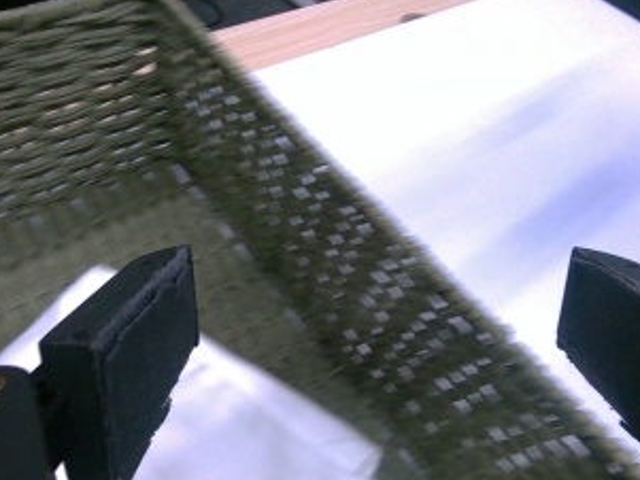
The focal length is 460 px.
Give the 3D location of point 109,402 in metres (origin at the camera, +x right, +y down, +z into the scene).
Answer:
(-0.029, 0.022, 0.064)

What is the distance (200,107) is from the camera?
0.805 ft

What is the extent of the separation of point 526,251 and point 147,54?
0.886ft

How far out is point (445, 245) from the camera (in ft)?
1.024

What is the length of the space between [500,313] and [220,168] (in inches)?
7.56

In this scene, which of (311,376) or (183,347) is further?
(311,376)

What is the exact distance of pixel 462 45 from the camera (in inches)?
18.50

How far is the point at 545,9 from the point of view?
542 millimetres

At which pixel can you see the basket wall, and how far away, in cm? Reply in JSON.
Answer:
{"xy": [313, 243], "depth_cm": 20.9}

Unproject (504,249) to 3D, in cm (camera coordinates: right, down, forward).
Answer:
(12.9, 0.7, 31.6)

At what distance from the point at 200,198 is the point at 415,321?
179 mm

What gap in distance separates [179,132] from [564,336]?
10.02 inches

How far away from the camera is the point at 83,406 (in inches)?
2.48

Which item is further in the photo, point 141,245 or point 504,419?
point 141,245

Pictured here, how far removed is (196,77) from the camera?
9.15 inches

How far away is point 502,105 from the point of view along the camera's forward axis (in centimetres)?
41.8

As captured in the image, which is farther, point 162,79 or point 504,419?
point 162,79

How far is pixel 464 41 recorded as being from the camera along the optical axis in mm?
474
